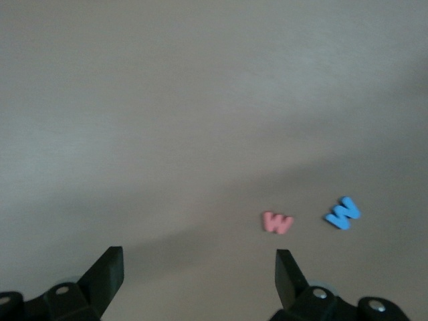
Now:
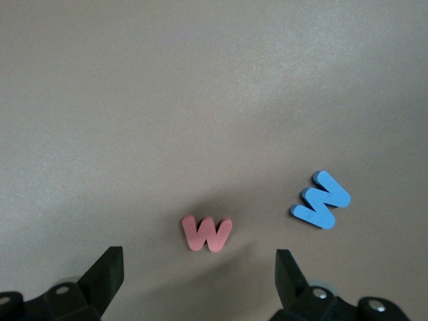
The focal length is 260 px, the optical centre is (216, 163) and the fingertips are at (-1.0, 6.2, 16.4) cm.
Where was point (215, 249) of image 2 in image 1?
[280, 232]
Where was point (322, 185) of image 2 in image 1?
[344, 204]
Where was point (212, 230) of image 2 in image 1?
[280, 221]
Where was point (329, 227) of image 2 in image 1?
[345, 229]
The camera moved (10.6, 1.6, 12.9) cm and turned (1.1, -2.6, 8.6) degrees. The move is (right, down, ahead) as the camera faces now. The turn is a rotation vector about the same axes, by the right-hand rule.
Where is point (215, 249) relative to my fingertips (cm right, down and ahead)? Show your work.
Match in image 1: (280, 232)
Lens distortion: small
Without the rotation = (280, 232) rotated by (-1.1, 2.6, -8.6) degrees = (303, 227)
Shift in x = 303 − 215 = 88 px
Pixels from centre = 303 − 216 = 87 px
Depth = (focal length × move right − pixels from centre × move ahead) ÷ shift = (260 × 10.6 − 87 × 12.9) ÷ 88 = (2756 − 1122.3) ÷ 88 = 1633.7 ÷ 88 = 18.6 cm
Right of the camera = (x − centre x) × depth ÷ focal length = (215 − 216) × 18.6 ÷ 260 = -0.1 cm
Down from the camera = (y − centre y) × depth ÷ focal length = (249 − 163) × 18.6 ÷ 260 = 6.2 cm
From the fingertips = (right, down, depth) − fingertips = (-0.1, 6.2, 18.6) − (-1.0, 6.2, 16.4) = (0.9, 0.0, 2.2) cm
If I closed now, would that point be between the fingertips? no
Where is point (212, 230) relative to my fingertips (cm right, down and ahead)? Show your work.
Match in image 1: (280, 221)
Lens distortion: small
Without the rotation = (280, 221) rotated by (-1.1, 2.6, -8.6) degrees = (301, 216)
Shift in x = 301 − 212 = 89 px
Pixels from centre = 301 − 216 = 85 px
Depth = (focal length × move right − pixels from centre × move ahead) ÷ shift = (260 × 10.6 − 85 × 12.9) ÷ 89 = (2756 − 1096.5) ÷ 89 = 1659.5 ÷ 89 = 18.6 cm
Right of the camera = (x − centre x) × depth ÷ focal length = (212 − 216) × 18.6 ÷ 260 = -0.3 cm
Down from the camera = (y − centre y) × depth ÷ focal length = (230 − 163) × 18.6 ÷ 260 = 4.8 cm
From the fingertips = (right, down, depth) − fingertips = (-0.3, 4.8, 18.6) − (-1.0, 6.2, 16.4) = (0.7, -1.4, 2.2) cm
If I closed now, would that point be between the fingertips? no
